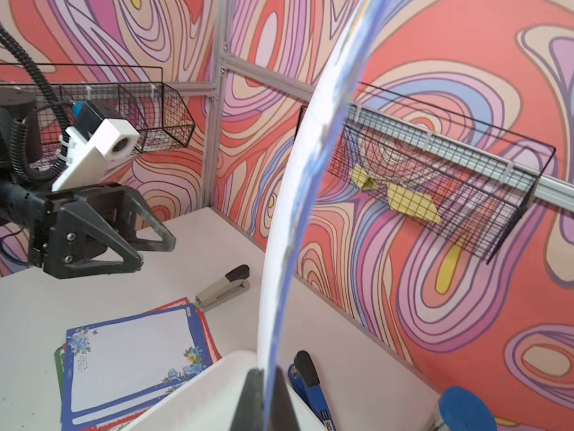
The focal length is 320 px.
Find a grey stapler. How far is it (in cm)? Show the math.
Pixel: (230, 284)
Opposite edges: (197, 305), (249, 273)
Size in pixels = sqrt((249 - 197)^2 + (305 - 273)^2) = 61 px
Actual size: about 14.3 cm
Depth = focal length * actual size / size in pixels = 320 * 14.3 / 61 = 75.0 cm
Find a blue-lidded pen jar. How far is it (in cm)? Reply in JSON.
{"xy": [461, 428], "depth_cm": 41.0}
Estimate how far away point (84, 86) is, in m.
0.70
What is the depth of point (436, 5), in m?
0.56
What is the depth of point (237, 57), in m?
0.90
